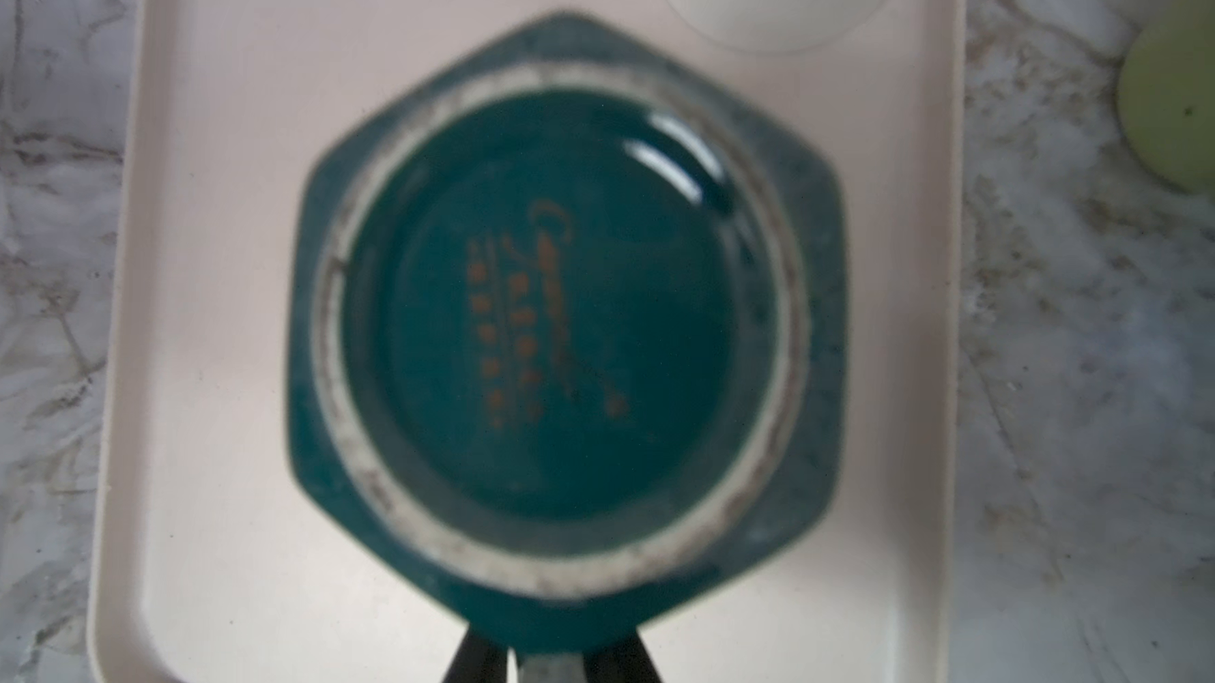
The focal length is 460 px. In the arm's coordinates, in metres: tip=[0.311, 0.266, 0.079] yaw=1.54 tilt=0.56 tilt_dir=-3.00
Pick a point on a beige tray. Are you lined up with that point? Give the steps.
Beige tray: at (266, 648)
Where the gripper would land: (571, 527)
Offset right in the picture ≈ -0.108 m
Offset up in the picture ≈ -0.041 m
Picture right, in the arm's axes = (cos(yaw), sin(yaw)) = (cos(1.54), sin(1.54)) = (0.031, 1.000)
Picture up, in the arm's axes = (-sin(yaw), cos(yaw)) = (-1.000, 0.031)
Move = offset right * picture right + offset up * picture up = -0.108 * (0.031, 1.000) + (-0.041) * (-1.000, 0.031) = (0.038, -0.109) m
New position = tip + move = (0.311, 0.266) + (0.038, -0.109) = (0.349, 0.157) m
Length of the move = sqrt(0.038^2 + (-0.109)^2) = 0.115 m
Lined up (within 0.02 m)? 0.115 >= 0.02, so no
